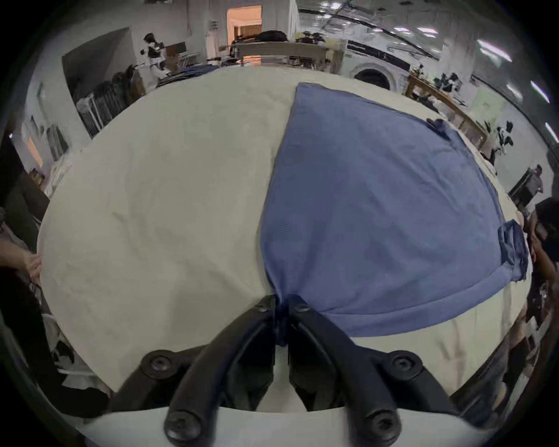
How far back from the lens is the point at x=302, y=80? 14.6 inches
The point at x=255, y=89 and the point at x=193, y=108: which one is nearer to the camera? The point at x=193, y=108
Measure the straight-line distance from the point at x=193, y=108 to the point at x=197, y=109. 0.7 inches
How far from the camera would you say the point at x=208, y=101 is? 10.8 inches
What's the camera's distance to the point at x=197, y=109? 10.0 inches
